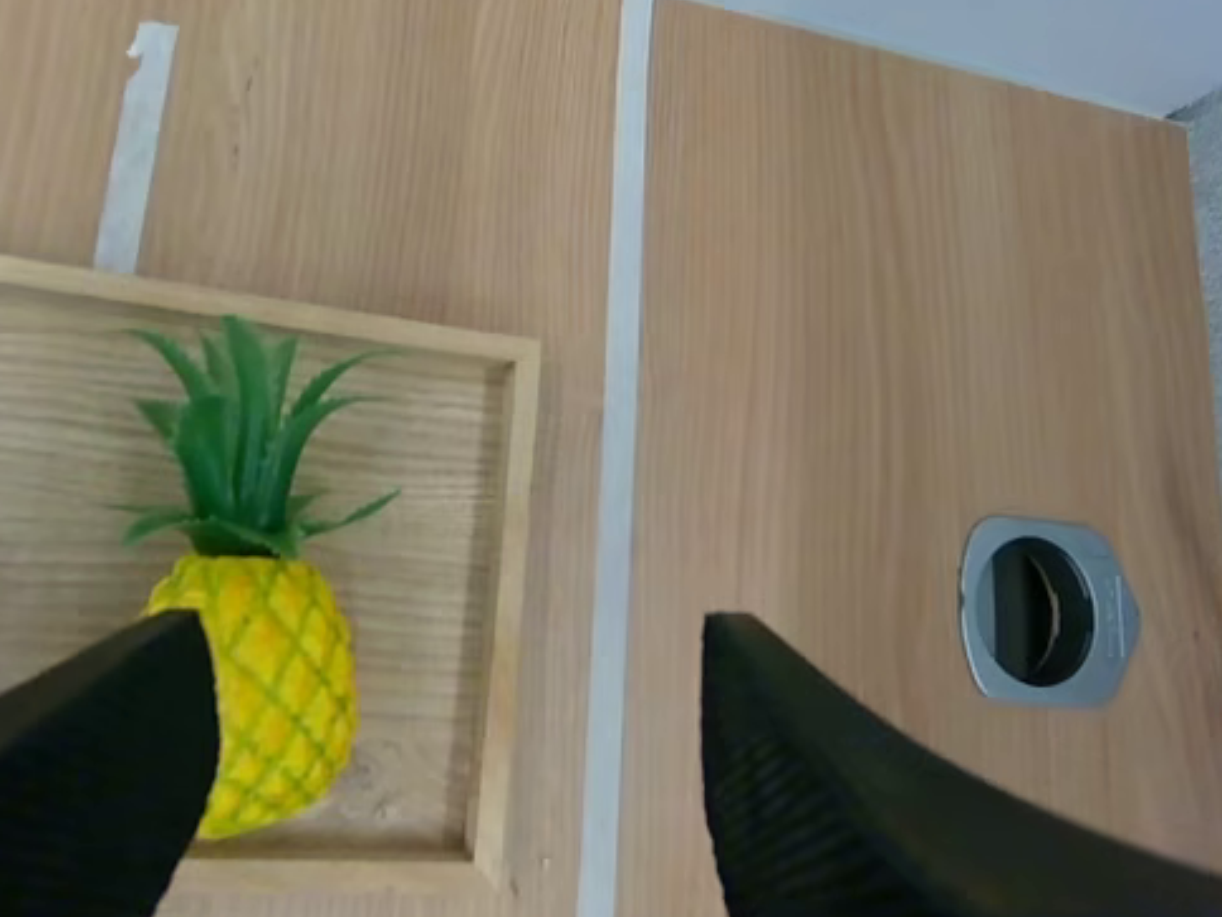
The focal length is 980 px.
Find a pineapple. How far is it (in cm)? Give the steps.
Pixel: (284, 690)
Edges: (246, 832), (271, 347)
Size in pixels = √((271 − 246)² + (832 − 347)²) = 486 px
Real size ≈ 11.5 cm
Distance from the camera = focal length × real size ÷ size in pixels = 980 × 11.5 ÷ 486 = 23.2 cm
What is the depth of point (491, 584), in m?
0.293
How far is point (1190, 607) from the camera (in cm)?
38.9
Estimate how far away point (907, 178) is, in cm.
39.0
